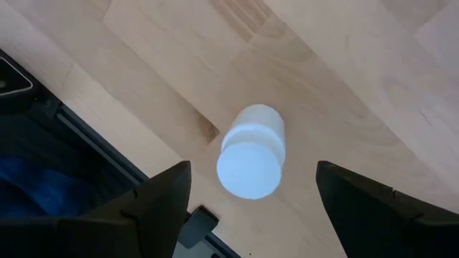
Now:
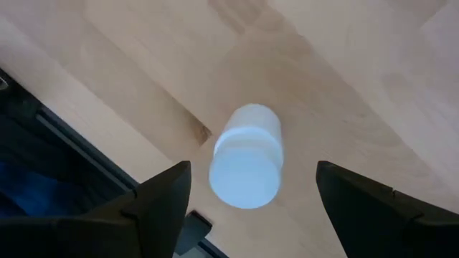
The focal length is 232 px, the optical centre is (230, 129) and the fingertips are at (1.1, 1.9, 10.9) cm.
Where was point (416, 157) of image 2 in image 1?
[415, 157]
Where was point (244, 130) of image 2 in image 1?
[249, 127]
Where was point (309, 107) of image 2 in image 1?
[311, 108]
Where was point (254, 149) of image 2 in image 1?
[258, 145]
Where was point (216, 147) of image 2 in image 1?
[224, 144]
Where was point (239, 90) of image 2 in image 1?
[245, 92]
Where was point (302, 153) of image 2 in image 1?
[304, 152]
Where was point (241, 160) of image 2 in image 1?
[245, 155]
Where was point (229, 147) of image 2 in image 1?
[236, 144]
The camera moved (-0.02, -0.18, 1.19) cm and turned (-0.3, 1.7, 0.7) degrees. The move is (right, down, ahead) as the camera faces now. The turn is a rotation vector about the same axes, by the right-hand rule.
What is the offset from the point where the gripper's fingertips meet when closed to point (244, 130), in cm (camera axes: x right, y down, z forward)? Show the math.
Same point in image 1: (249, 127)
Lens distortion: small
Corrected for the turn = (249, 127) rotated by (0.3, -1.7, -0.7) degrees = (242, 126)
Shift in y = 126 - 130 = -4 px, too small to triangulate
Depth by eye ~ 12.6 cm
Right of the camera = (x - centre x) * depth / focal length = (244 - 230) * 12.6 / 232 = 0.8 cm
Down from the camera = (y - centre y) * depth / focal length = (130 - 129) * 12.6 / 232 = 0.1 cm
Offset = (right, down, depth) - fingertips = (0.8, 0.1, 12.6) - (1.1, 1.9, 10.9) = (-0.3, -1.8, 1.7) cm
Between the fingers? no
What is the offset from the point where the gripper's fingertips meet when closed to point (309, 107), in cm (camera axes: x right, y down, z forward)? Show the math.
Same point in image 1: (311, 108)
Lens distortion: small
Corrected for the turn = (311, 108) rotated by (0.3, -1.7, -0.7) degrees = (303, 106)
Shift in x = 303 - 309 = -6 px, too small to triangulate
Depth by eye ~ 16.8 cm
Right of the camera = (x - centre x) * depth / focal length = (309 - 230) * 16.8 / 232 = 5.7 cm
Down from the camera = (y - centre y) * depth / focal length = (107 - 129) * 16.8 / 232 = -1.6 cm
Offset = (right, down, depth) - fingertips = (5.7, -1.6, 16.8) - (1.1, 1.9, 10.9) = (4.6, -3.5, 5.9) cm
Between the fingers? no
